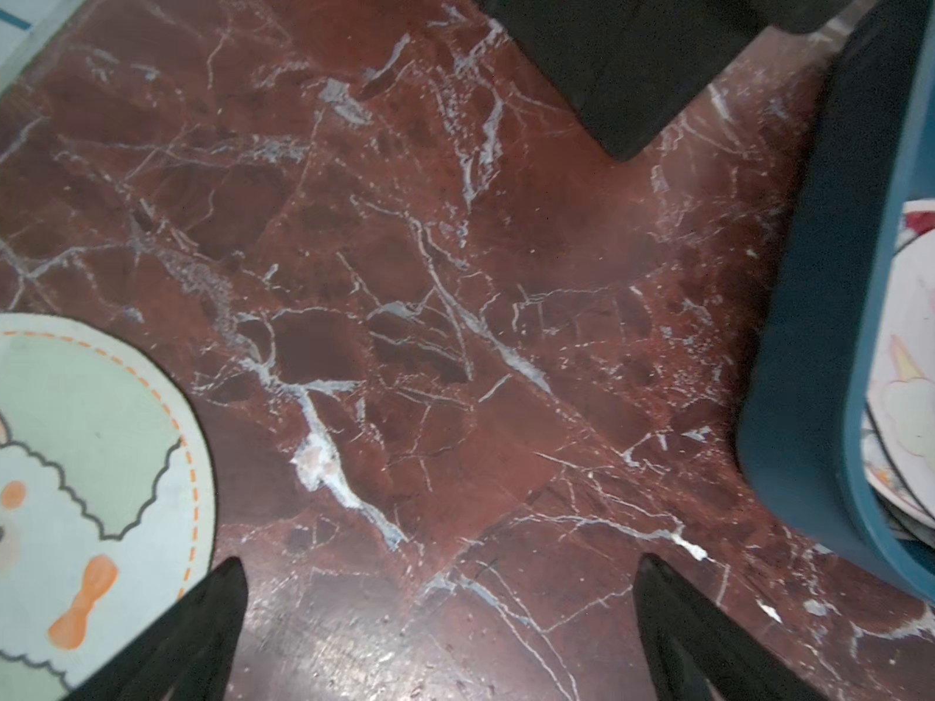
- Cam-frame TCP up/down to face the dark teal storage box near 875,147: up
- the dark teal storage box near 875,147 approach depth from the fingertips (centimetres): 15
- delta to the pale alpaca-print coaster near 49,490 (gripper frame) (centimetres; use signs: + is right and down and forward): (-17, +4, +6)
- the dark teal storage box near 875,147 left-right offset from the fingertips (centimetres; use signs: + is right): +21
